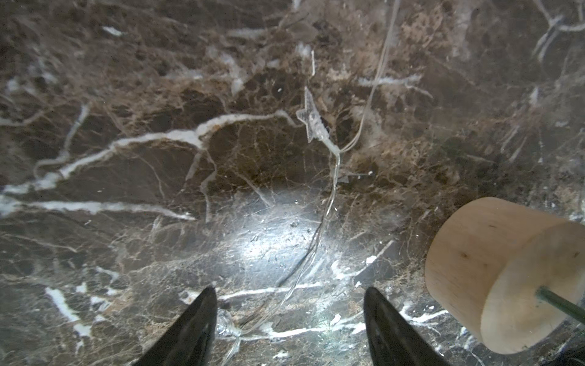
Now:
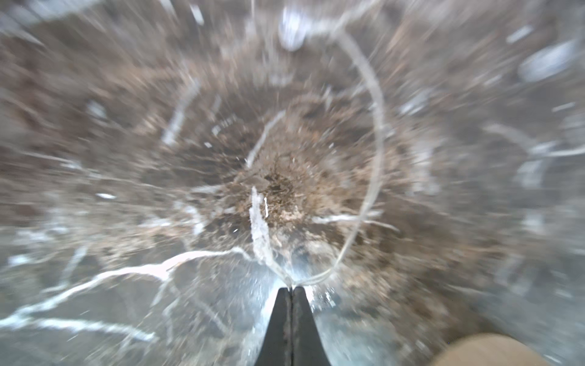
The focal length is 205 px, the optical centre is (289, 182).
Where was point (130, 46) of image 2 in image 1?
out of view
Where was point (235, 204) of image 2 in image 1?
[279, 56]
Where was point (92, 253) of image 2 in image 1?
[100, 114]
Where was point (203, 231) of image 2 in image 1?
[242, 88]
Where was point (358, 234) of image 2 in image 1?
[399, 100]
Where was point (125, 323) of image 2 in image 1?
[153, 203]
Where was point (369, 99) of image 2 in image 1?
out of view
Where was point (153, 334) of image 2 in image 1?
[187, 214]
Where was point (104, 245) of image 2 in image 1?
[115, 102]
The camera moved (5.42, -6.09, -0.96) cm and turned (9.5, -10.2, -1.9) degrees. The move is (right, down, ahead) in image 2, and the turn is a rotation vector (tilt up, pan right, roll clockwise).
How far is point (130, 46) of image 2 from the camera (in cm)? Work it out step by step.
Match in image 1: out of view, so can't triangulate
Estimated depth ≈ 12.4 cm
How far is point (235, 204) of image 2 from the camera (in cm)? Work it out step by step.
Match in image 1: (279, 56)
Lens distortion: small, but non-square pixels can throw off triangulation
Estimated depth ≈ 13.6 cm
